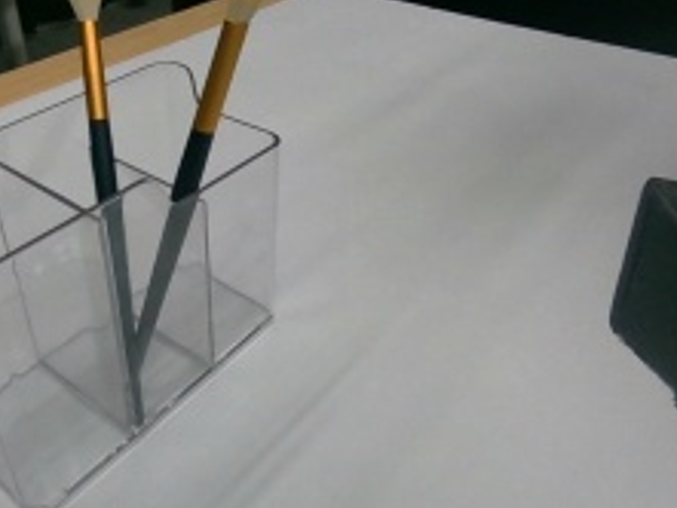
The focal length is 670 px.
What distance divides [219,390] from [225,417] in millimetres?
14

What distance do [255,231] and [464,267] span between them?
12.4 cm

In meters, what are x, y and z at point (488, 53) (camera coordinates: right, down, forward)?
(0.119, -0.162, 0.551)

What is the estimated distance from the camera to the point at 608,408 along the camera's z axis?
267mm

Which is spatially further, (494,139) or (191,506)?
(494,139)

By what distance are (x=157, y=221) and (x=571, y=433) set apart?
0.549 ft

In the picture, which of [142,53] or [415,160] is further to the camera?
[142,53]

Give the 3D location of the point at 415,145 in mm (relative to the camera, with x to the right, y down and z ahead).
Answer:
(46, -68, 424)

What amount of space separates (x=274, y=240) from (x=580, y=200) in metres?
0.200

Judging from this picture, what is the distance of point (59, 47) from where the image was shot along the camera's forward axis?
225.3cm

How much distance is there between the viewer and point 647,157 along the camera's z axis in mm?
428

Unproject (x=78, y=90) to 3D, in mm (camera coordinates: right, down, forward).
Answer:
(-191, -121, 464)

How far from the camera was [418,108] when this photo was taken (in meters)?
0.467

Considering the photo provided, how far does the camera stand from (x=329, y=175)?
38.9 centimetres

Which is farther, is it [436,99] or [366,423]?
[436,99]

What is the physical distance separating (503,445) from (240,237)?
0.119 meters

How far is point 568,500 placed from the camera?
23.3cm

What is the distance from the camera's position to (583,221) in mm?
367

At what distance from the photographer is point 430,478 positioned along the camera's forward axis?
234mm

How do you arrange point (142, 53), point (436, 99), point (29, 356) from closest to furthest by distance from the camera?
point (29, 356) → point (436, 99) → point (142, 53)

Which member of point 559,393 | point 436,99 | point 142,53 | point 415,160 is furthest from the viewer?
point 142,53

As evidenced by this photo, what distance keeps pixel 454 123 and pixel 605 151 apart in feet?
0.298

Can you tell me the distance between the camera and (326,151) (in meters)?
0.411
